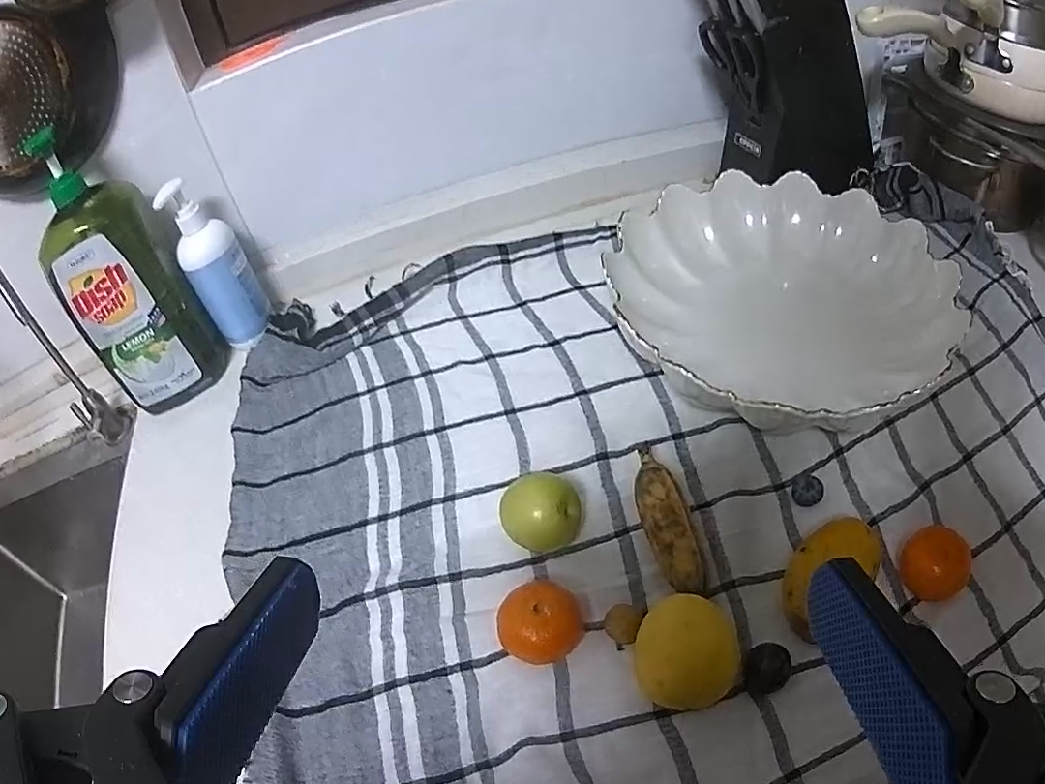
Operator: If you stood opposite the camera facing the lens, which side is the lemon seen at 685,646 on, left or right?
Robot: left
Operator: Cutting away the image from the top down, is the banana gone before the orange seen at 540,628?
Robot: yes
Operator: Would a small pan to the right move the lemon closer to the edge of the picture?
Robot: no
